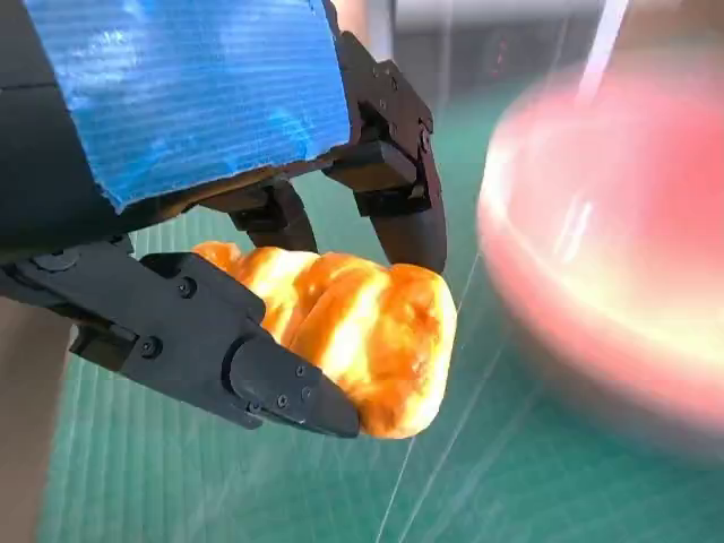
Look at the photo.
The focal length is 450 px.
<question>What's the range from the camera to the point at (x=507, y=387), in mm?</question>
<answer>Roughly 230 millimetres</answer>
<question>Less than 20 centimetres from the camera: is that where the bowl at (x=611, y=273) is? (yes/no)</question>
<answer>No</answer>
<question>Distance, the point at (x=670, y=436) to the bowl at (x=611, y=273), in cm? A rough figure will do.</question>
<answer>Roughly 10 centimetres</answer>
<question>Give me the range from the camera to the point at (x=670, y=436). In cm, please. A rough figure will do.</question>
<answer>Roughly 21 centimetres</answer>
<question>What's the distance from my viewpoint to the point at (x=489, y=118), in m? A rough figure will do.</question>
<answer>Roughly 0.39 metres</answer>
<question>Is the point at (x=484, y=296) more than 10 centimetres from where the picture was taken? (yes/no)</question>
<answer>Yes</answer>
